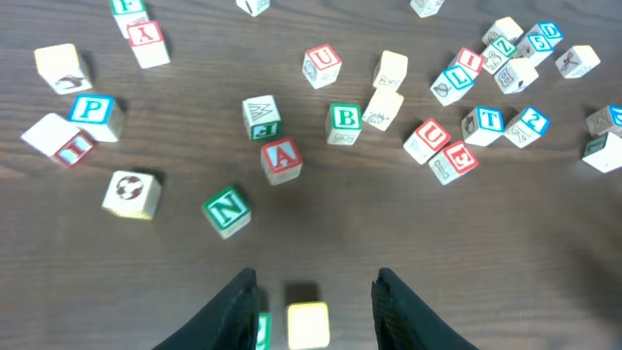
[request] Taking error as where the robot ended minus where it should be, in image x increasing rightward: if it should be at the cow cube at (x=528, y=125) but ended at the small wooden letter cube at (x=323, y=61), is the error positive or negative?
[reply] negative
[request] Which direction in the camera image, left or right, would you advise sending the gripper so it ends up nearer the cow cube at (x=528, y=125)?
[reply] right
